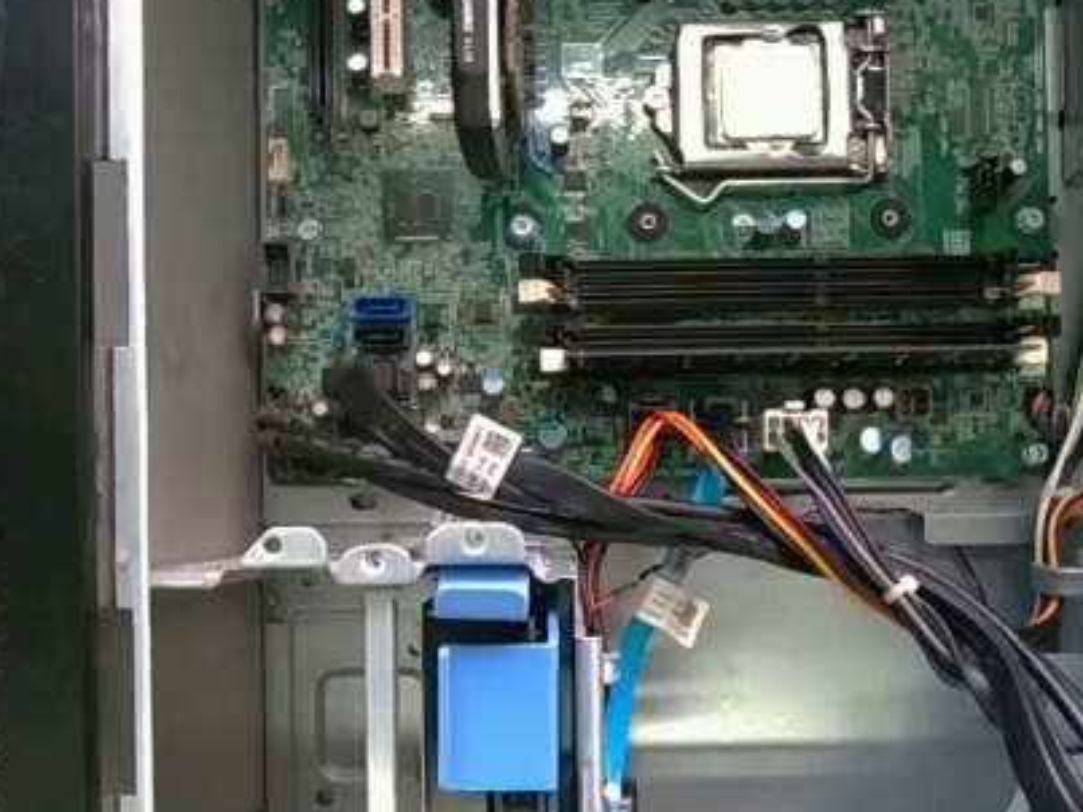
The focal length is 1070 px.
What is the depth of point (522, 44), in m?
0.290
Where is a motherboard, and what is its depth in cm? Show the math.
Position in the image: (638, 133)
Edge pixels: (264, 166), (1046, 166)
Size in pixels = 1046 − 264 = 782 px
True size ≈ 24.2 cm
Distance = focal length × true size / size in pixels = 1070 × 24.2 / 782 = 33.1 cm
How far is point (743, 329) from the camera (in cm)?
31.9
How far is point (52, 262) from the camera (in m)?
0.173
